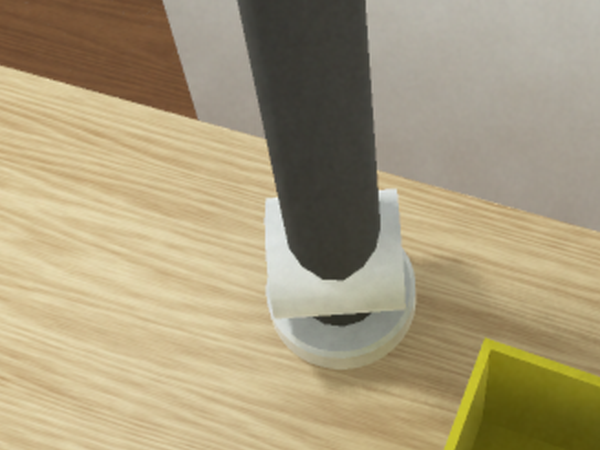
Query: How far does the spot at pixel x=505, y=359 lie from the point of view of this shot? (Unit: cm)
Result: 97.3
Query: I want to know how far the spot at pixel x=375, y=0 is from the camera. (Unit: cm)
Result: 166.1
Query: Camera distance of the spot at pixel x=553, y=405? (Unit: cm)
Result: 102.0
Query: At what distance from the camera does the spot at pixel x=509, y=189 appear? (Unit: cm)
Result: 198.0
